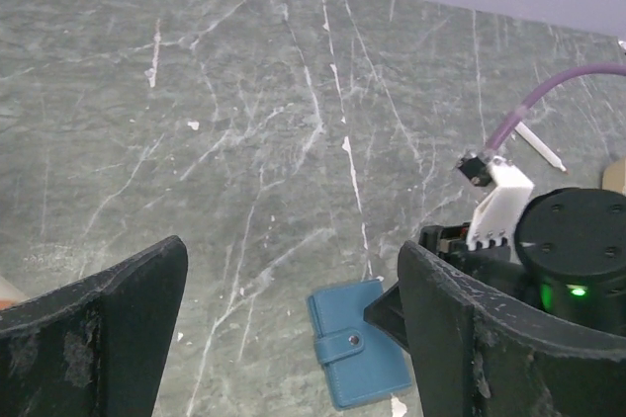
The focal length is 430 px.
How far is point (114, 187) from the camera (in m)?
0.414
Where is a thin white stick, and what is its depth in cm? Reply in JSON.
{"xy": [532, 136], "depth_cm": 60.2}
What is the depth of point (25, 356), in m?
0.065
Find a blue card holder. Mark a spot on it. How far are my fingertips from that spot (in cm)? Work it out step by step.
Where the fingertips would meet: pixel (290, 246), depth: about 14.9 cm
Blue card holder: pixel (360, 356), depth: about 39.4 cm
Ahead = object depth - fingertip depth = 39.4 - 14.9 = 24.5 cm
Right of the fingertips: about 5.4 cm
Down from the fingertips: about 13.0 cm
Total distance = sqrt(ahead^2 + right^2 + down^2) = sqrt(24.5^2 + 5.4^2 + 13.0^2) = 28.3 cm
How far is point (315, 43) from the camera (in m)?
0.573
